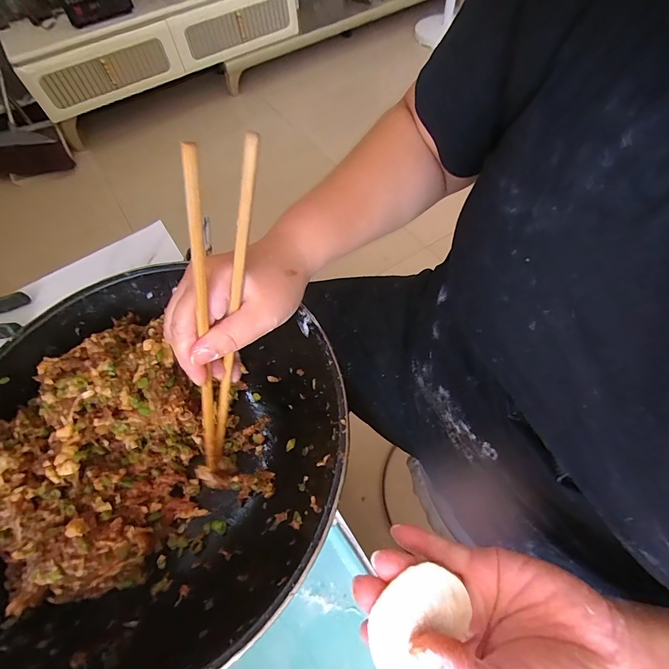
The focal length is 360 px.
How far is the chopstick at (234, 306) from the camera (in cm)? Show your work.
Edge pixels: (253, 132), (219, 461)
Actual size ≈ 22.6 cm
Size in the image = sqrt((253 - 219)^2 + (461 - 132)^2) = 331 px
Depth = focal length * actual size / size in the image = 360 * 22.6 / 331 = 24.6 cm
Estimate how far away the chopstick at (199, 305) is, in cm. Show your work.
Edge pixels: (189, 142), (213, 470)
Actual size ≈ 21.8 cm
Size in the image = sqrt((213 - 189)^2 + (470 - 142)^2) = 329 px
Depth = focal length * actual size / size in the image = 360 * 21.8 / 329 = 23.9 cm
